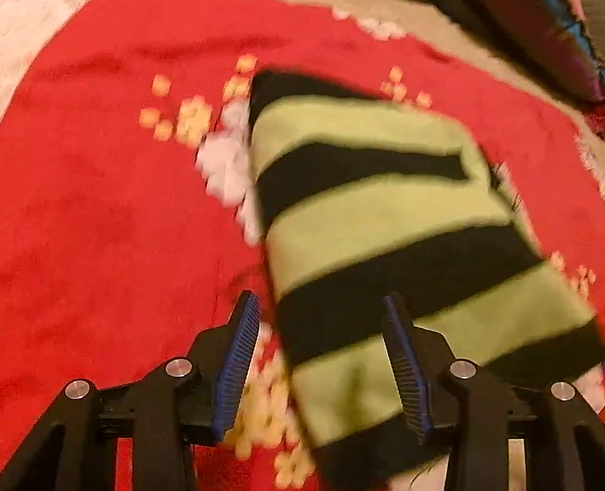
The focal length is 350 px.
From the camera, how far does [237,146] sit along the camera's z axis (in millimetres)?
259

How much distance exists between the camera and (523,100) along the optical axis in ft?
1.614

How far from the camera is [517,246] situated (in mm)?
174

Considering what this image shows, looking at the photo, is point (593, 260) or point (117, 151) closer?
point (117, 151)

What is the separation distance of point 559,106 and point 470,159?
0.653 m

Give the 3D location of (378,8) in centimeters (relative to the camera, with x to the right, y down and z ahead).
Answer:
(13.1, -42.0, 51.0)

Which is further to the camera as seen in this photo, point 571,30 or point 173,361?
point 571,30

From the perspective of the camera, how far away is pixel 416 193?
7.85 inches

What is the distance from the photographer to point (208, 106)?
265 mm

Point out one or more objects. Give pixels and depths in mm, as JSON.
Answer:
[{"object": "red flowered blanket", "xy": [96, 211], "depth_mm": 196}, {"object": "green-and-black striped garment", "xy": [381, 228], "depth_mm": 188}, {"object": "striped pillow", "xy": [535, 11], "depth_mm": 487}]

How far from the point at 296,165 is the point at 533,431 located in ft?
0.622

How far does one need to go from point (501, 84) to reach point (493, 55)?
0.192 metres

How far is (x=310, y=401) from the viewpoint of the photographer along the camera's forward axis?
169 millimetres

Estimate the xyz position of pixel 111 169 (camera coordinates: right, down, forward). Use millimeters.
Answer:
(-132, -50, 211)

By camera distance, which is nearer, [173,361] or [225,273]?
[173,361]

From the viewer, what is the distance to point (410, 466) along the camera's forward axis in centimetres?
13.8

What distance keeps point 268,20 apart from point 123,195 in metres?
0.266

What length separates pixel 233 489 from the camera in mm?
151
